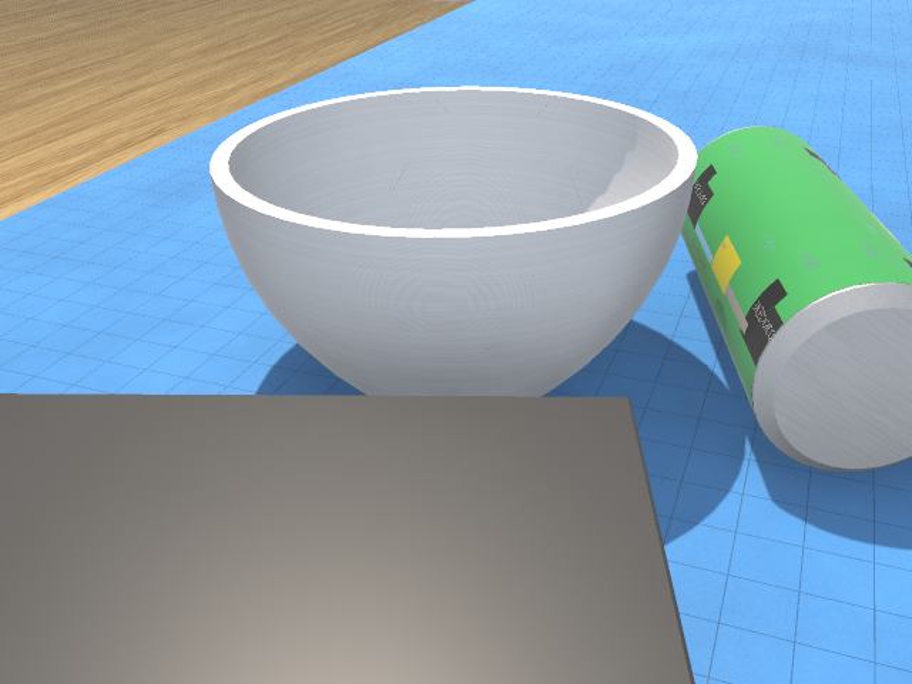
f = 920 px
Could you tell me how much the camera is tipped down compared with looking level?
29°
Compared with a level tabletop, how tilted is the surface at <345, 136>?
82°
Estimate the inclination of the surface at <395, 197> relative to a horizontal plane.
67°
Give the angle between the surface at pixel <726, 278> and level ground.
75°
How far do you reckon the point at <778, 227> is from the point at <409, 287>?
107 millimeters
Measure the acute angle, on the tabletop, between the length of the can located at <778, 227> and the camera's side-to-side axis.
87°
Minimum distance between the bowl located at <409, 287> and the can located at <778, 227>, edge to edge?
15 millimeters
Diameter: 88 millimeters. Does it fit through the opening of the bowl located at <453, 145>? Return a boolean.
True
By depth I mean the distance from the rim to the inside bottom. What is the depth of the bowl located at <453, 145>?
63 millimeters
